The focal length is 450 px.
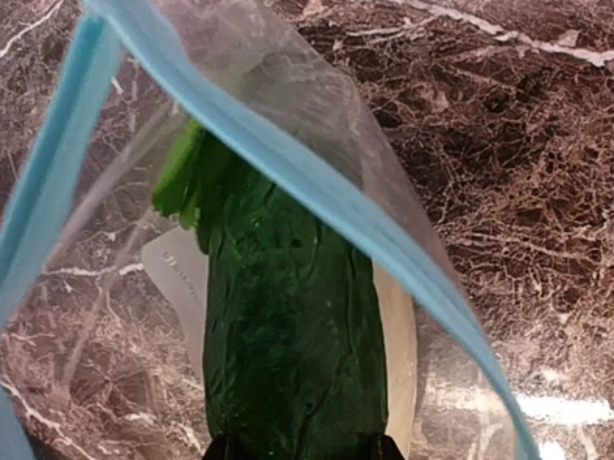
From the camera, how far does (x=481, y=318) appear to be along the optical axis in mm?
207

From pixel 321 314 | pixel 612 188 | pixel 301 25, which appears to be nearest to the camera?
pixel 321 314

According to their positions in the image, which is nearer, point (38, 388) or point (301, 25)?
point (301, 25)

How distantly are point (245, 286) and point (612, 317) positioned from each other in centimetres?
18.8

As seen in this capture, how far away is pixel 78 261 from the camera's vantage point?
311 mm

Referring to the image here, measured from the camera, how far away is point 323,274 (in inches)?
3.69

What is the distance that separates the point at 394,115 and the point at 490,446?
182mm

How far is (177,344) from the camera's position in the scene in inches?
10.94

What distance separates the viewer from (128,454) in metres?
0.309

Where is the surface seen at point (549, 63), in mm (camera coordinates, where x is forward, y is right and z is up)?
(185, 118, 81)

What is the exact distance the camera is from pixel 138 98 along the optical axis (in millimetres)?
276

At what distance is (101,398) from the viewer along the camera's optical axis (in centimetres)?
31.5

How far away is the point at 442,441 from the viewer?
0.217 m

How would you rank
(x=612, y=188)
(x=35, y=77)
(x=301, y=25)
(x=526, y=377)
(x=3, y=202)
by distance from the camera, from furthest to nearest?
(x=3, y=202) → (x=35, y=77) → (x=301, y=25) → (x=526, y=377) → (x=612, y=188)

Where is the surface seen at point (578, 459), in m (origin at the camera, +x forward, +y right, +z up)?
(0.188, 0.146, -0.123)

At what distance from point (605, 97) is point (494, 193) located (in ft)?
0.248

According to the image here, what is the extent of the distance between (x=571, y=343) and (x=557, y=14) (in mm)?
163

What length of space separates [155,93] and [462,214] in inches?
7.92

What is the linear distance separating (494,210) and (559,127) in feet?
0.172

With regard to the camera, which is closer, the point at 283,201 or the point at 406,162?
the point at 283,201

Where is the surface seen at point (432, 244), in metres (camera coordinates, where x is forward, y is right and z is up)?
(0.214, 0.062, -0.007)

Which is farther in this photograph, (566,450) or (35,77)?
(35,77)

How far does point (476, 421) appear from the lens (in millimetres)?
209
